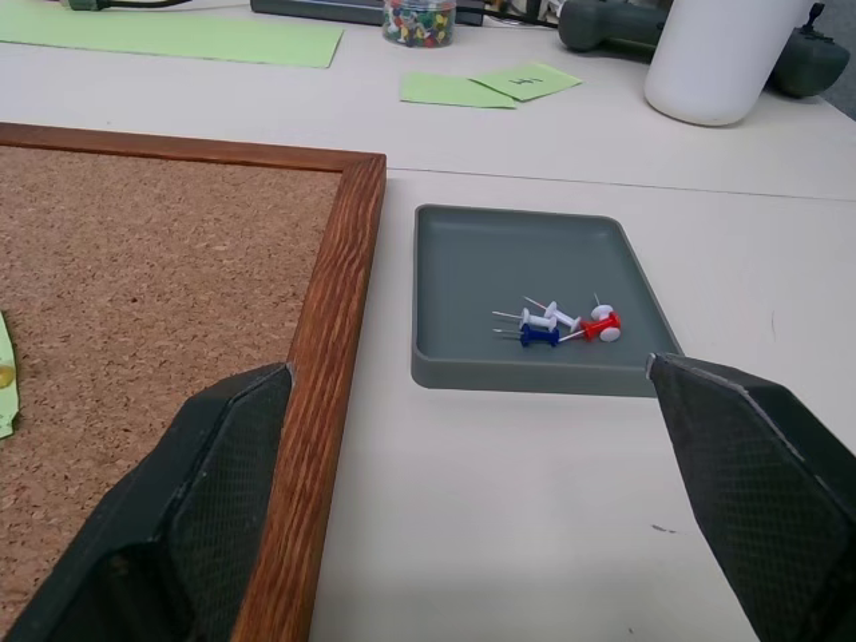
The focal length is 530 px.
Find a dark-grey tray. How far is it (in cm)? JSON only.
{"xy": [483, 260], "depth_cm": 22.2}
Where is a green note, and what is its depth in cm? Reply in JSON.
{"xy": [121, 26], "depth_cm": 41.3}
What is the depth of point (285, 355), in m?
0.162
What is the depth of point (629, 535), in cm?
13.9
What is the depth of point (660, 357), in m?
0.101
